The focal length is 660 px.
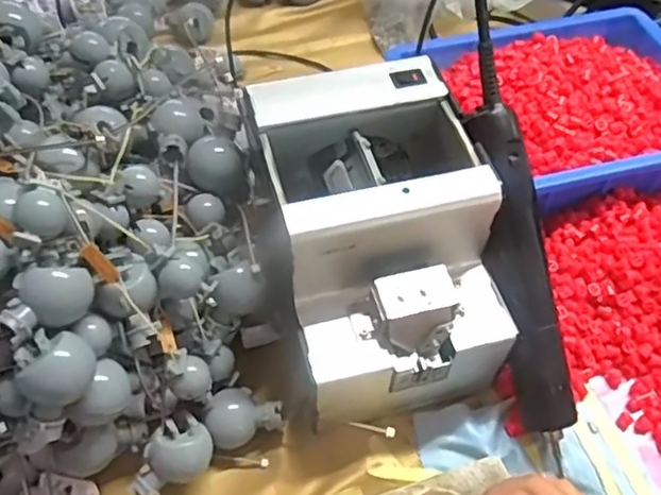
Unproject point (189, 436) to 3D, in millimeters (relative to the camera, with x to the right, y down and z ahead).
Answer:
(-82, 109, 384)

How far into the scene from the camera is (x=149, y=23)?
68.3cm

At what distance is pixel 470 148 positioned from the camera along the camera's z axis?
0.39 metres

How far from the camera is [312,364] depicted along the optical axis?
374 millimetres

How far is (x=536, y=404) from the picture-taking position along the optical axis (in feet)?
1.33

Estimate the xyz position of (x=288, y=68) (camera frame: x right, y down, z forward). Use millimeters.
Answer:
(-42, -179, 662)

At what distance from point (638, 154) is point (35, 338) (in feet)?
1.42

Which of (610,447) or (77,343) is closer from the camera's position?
(77,343)

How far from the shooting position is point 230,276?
39.4 cm

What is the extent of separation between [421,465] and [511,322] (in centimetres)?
10.9

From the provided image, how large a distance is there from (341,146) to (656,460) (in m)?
0.29

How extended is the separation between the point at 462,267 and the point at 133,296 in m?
0.20

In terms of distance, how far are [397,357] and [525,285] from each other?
0.09 m

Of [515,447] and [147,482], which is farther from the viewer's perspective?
[515,447]

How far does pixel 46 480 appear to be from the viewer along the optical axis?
1.281 ft

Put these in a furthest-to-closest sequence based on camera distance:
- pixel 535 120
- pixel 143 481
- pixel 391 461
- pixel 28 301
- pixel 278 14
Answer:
pixel 278 14 → pixel 535 120 → pixel 391 461 → pixel 143 481 → pixel 28 301

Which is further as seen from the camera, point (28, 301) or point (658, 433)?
point (658, 433)

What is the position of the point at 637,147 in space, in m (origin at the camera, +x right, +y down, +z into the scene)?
(0.233, -0.076, 0.503)

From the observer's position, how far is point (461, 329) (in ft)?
1.30

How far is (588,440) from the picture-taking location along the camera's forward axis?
0.43m

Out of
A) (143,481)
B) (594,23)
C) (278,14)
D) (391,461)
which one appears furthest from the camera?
(278,14)

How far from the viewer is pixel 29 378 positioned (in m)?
0.32

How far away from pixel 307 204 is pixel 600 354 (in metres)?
0.24
